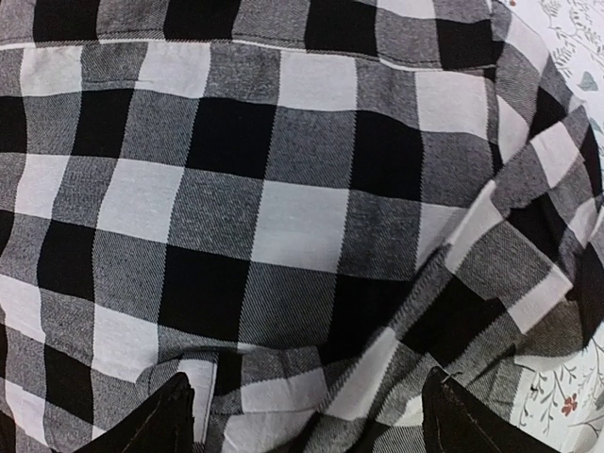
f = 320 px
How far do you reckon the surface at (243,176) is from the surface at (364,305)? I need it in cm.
8.4 centimetres
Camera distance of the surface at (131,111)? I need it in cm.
15.2 centimetres
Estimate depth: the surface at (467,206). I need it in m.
0.151 metres
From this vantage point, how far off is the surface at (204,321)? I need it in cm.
14.3 centimetres
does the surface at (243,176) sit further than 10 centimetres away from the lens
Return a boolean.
true
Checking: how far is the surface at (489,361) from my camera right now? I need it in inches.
4.9 inches
